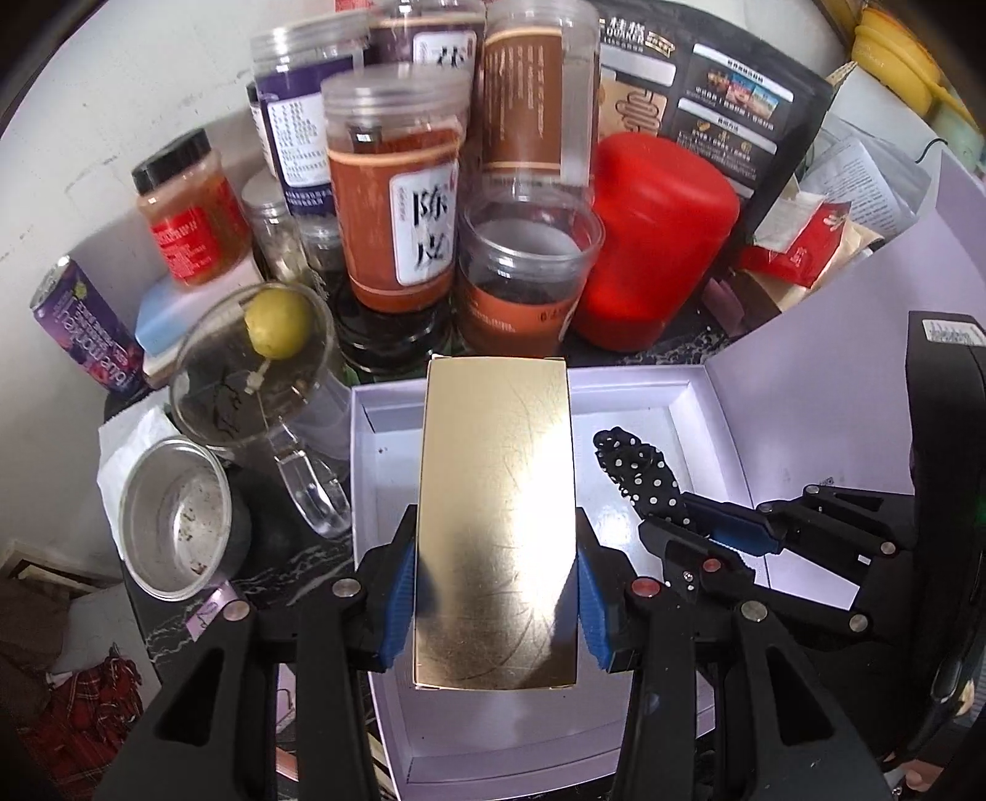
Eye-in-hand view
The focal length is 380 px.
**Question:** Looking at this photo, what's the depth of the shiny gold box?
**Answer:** 3.7 in

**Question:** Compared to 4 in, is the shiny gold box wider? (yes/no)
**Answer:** no

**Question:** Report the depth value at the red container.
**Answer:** 6.6 in

